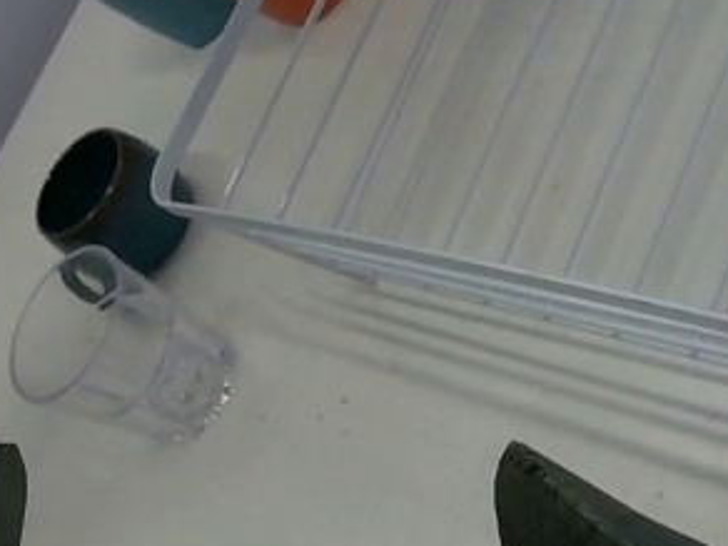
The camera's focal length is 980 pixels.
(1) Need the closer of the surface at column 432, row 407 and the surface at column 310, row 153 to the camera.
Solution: The surface at column 432, row 407
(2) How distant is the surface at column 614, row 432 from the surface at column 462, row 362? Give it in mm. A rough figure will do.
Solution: Approximately 78mm
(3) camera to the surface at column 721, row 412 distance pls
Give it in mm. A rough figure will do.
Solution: Approximately 348mm
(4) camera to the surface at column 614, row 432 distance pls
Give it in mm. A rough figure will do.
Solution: Approximately 369mm
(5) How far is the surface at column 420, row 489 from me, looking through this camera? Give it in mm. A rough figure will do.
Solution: Approximately 408mm
